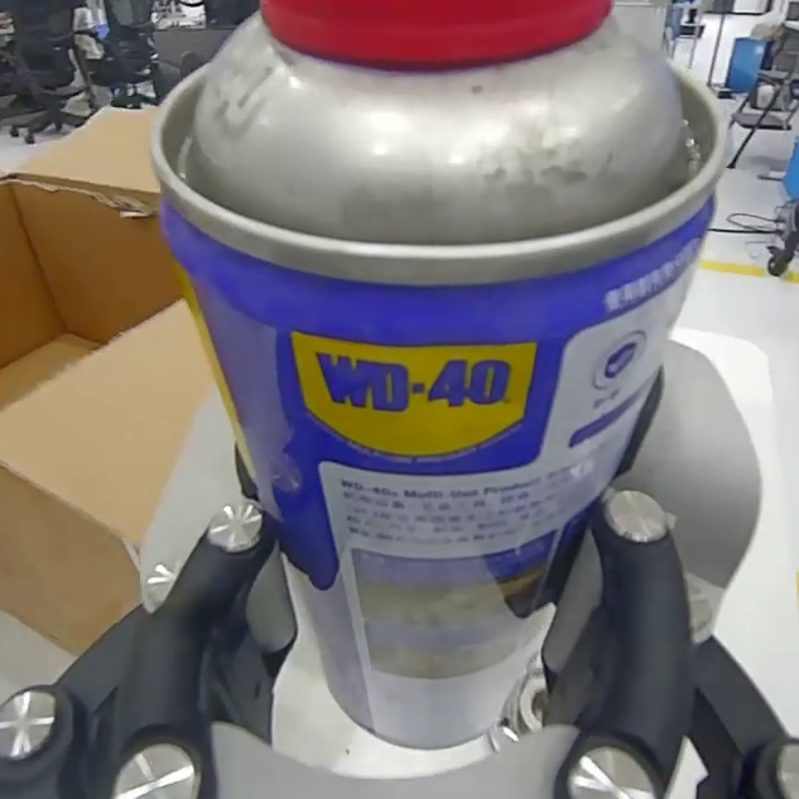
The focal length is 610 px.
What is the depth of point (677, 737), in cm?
6.5
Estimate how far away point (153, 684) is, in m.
0.07
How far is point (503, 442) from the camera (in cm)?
6.6
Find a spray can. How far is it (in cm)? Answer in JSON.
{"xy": [436, 235], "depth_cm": 5.3}
